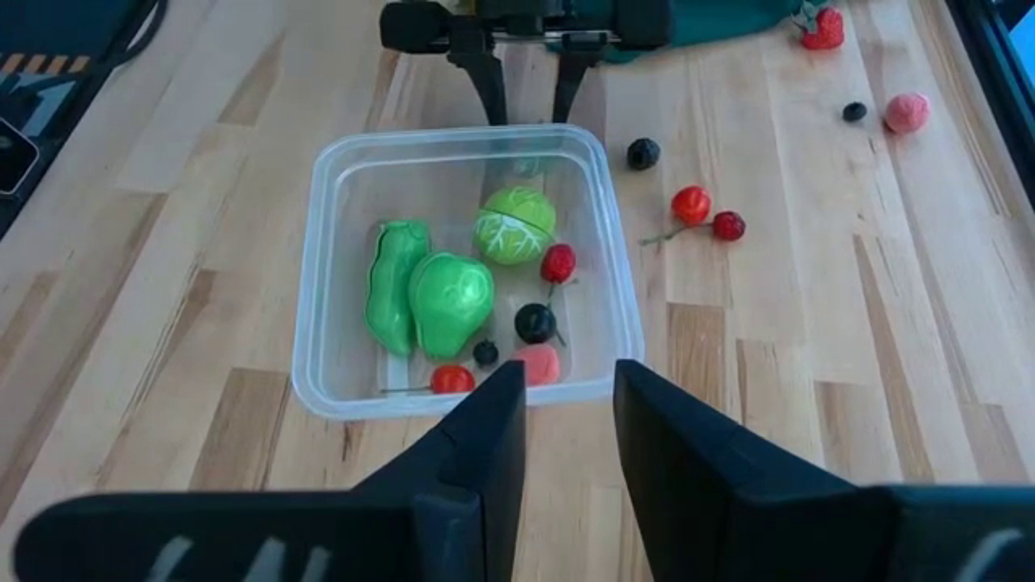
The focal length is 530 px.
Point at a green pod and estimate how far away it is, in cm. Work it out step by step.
Pixel: (405, 240)
Edge pixels: (384, 347), (406, 221)
Apparent span = √((406 − 384)² + (347 − 221)²) = 128 px
Real span ≈ 7.9 cm
Distance from the camera = focal length × real span / apparent span = 530 × 7.9 / 128 = 32.7 cm
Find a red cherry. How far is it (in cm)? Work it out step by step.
Pixel: (450, 377)
Edge pixels: (430, 379), (473, 379)
Apparent span = 473 − 430 = 43 px
Real span ≈ 2.4 cm
Distance from the camera = focal length × real span / apparent span = 530 × 2.4 / 43 = 29.6 cm
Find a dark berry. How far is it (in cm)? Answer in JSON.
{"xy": [644, 151], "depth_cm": 38.3}
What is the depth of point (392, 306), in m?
0.31
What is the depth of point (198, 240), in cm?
36.4
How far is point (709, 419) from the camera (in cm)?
7.6
